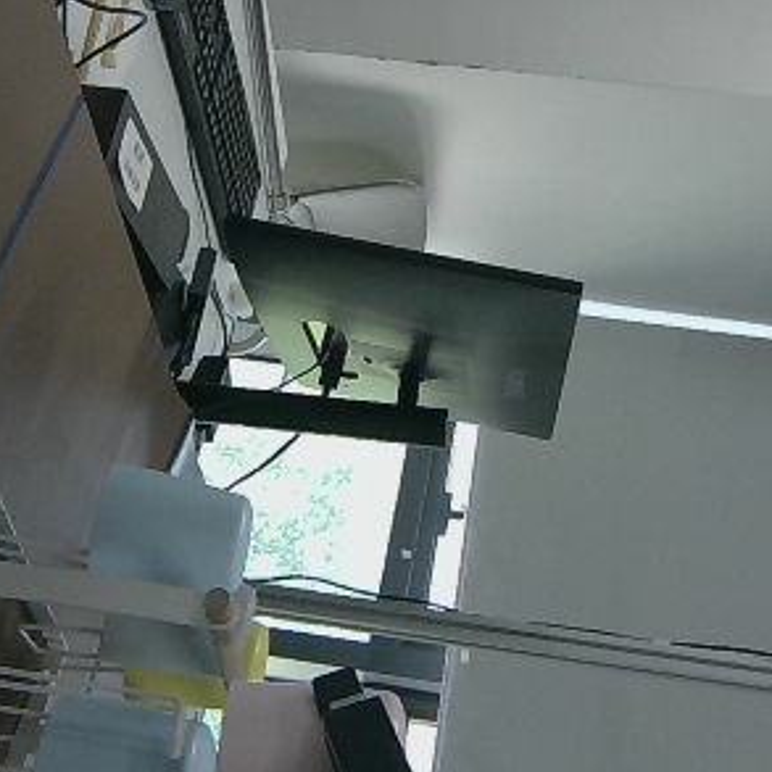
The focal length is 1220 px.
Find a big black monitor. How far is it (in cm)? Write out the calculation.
Position in the image: (391, 328)
Endpoints: (255, 305), (565, 366)
Span in the image = √((565 − 255)² + (366 − 305)²) = 316 px
Actual span ≈ 31.1 cm
Depth = focal length × actual span / span in the image = 1220 × 31.1 / 316 = 120.1 cm
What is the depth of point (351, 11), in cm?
251.4
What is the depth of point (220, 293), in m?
1.563
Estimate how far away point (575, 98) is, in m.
2.438
